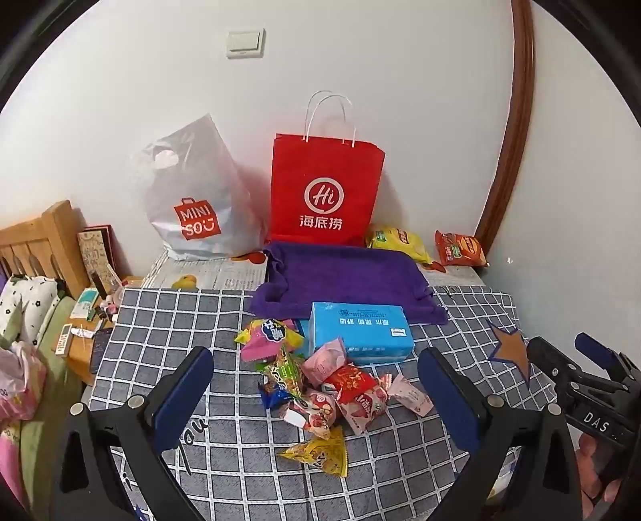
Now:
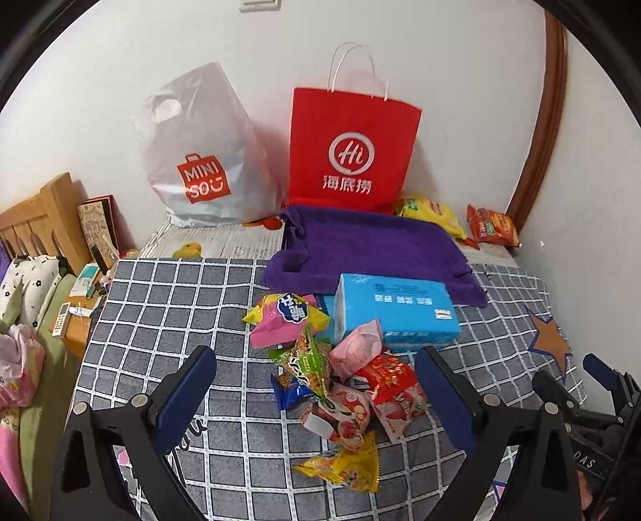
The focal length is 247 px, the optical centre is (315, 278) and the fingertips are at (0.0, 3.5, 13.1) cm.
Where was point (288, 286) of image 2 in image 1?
[270, 313]
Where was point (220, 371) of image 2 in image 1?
[217, 381]
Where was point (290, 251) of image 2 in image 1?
[272, 284]
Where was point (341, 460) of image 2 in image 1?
[312, 444]
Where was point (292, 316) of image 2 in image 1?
[273, 336]
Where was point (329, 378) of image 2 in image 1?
[303, 383]
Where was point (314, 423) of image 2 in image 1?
[291, 416]
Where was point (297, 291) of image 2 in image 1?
[277, 317]
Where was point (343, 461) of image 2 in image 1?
[313, 444]
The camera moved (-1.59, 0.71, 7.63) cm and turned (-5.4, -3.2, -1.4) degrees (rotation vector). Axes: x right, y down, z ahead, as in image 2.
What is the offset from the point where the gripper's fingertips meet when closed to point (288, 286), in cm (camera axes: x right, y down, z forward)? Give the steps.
Match in image 1: (270, 313)
Lens distortion: small
Corrected for the turn = (270, 313) rotated by (5.4, 3.2, 1.4) degrees = (284, 288)
Shift in x = 284 − 288 = -4 px, too small to triangulate
Depth by eye ≈ 33.6 cm
Right of the camera ≈ -3.8 cm
Down from the camera ≈ 1.2 cm
Offset = (right, down, depth) − fingertips = (-3.8, 1.2, 33.6) − (0.0, 3.5, 13.1) = (-3.8, -2.3, 20.5) cm
Between the fingers? no
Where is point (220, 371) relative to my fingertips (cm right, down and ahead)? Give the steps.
Match in image 1: (217, 381)
Lens distortion: too large to triangulate
Depth by eye ≈ 25.7 cm
Right of the camera ≈ -11.1 cm
Down from the camera ≈ 10.8 cm
Offset = (right, down, depth) − fingertips = (-11.1, 10.8, 25.7) − (0.0, 3.5, 13.1) = (-11.1, 7.3, 12.6) cm
Between the fingers? no
